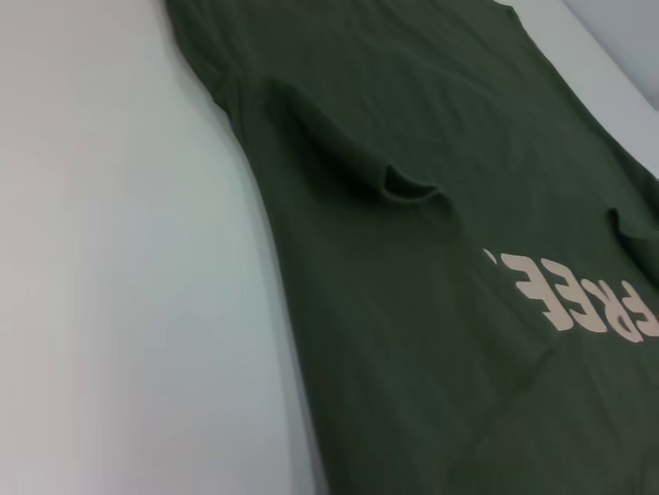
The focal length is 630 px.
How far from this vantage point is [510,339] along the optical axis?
1.073 feet

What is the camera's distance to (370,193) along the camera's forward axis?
0.324 metres

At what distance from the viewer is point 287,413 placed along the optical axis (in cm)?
22.4

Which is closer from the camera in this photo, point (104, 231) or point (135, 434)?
point (135, 434)

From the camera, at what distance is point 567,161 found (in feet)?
1.845

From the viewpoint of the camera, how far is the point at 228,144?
1.009ft

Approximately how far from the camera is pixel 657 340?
16.93 inches

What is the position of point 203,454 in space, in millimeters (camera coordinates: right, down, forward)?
(-37, 63, 197)

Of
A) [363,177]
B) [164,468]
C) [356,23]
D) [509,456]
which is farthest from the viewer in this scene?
[356,23]

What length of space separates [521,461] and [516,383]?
44 mm

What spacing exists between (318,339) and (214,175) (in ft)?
0.302

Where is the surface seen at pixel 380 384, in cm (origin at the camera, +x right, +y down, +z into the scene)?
(2.3, 5.3, 25.0)

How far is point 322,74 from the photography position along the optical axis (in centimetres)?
40.8

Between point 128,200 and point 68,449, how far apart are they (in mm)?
104

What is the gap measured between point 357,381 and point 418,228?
126mm

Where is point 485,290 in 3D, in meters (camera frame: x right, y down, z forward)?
(0.089, 0.021, 0.345)

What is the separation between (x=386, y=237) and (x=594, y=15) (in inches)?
37.45

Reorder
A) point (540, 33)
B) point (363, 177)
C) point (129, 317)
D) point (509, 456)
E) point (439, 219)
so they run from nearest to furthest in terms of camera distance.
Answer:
point (129, 317)
point (509, 456)
point (363, 177)
point (439, 219)
point (540, 33)

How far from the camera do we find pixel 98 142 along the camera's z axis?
10.21 inches

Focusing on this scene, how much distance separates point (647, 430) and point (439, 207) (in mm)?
165

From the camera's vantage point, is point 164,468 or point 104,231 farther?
point 104,231

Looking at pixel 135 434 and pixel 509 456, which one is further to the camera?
pixel 509 456

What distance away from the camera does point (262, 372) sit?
23.0 centimetres
